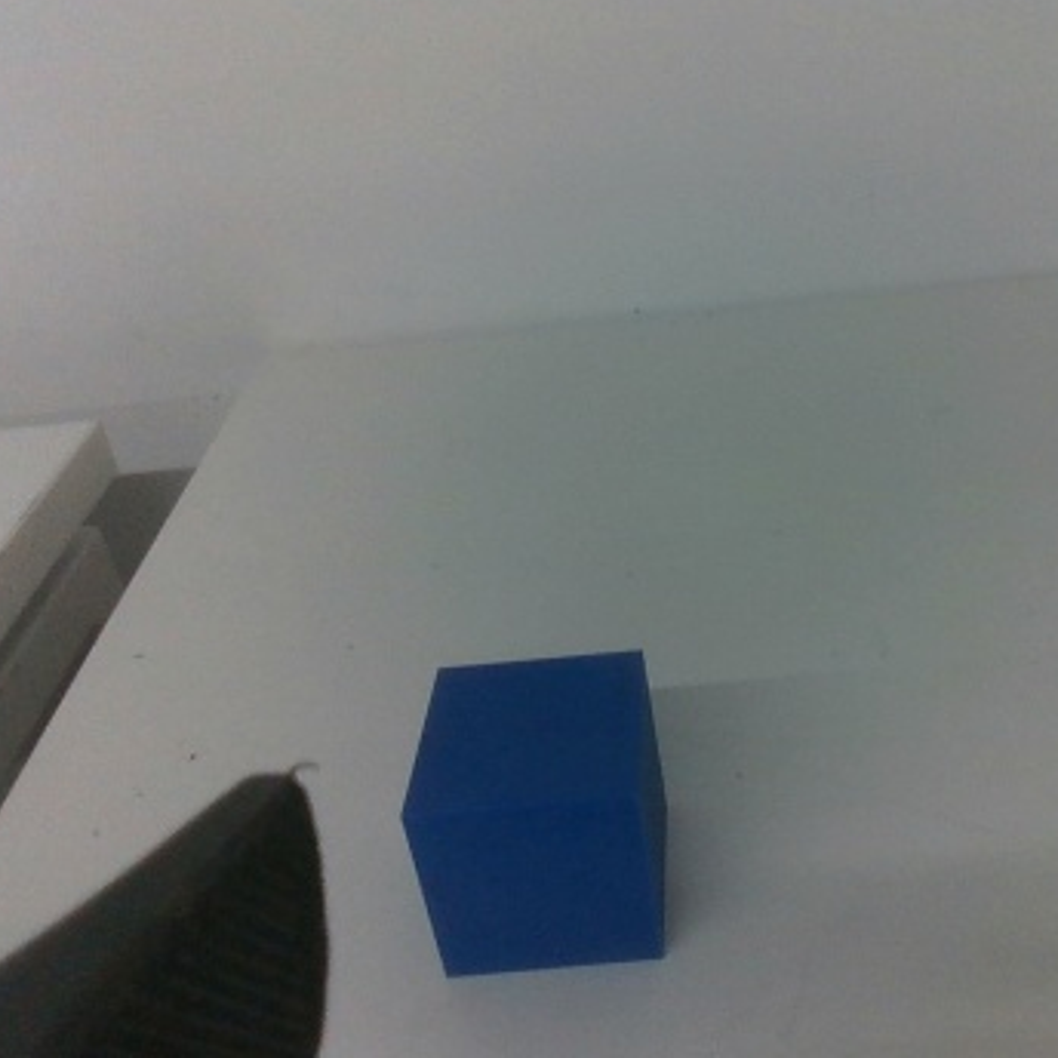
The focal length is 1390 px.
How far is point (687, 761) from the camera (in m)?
0.37
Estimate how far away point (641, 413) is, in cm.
54.7
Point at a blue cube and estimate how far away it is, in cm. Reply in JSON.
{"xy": [536, 776], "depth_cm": 29.3}
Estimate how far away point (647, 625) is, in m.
0.43
